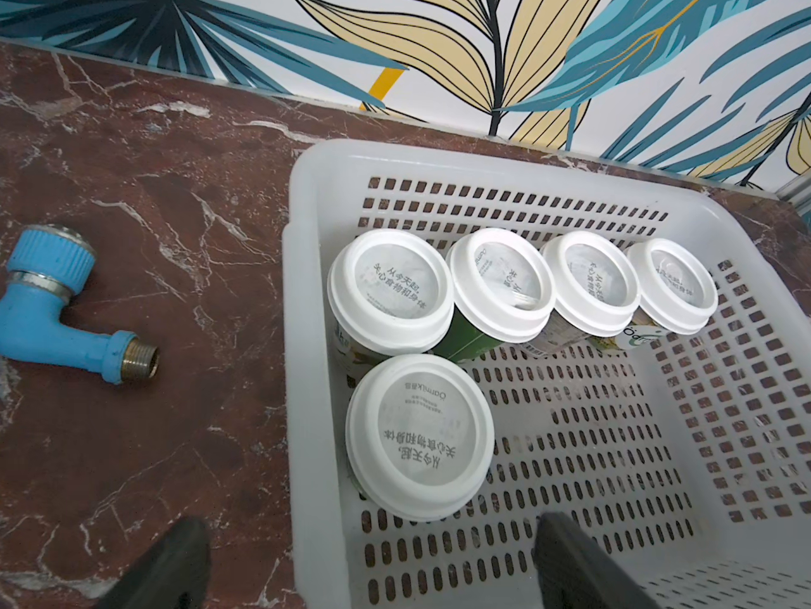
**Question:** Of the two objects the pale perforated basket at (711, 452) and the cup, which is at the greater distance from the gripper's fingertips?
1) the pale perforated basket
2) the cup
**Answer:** 1)

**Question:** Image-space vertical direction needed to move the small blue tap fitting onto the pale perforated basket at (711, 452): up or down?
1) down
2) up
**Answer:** 1)

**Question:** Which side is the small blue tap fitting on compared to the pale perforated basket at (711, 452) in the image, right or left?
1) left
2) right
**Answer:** 1)

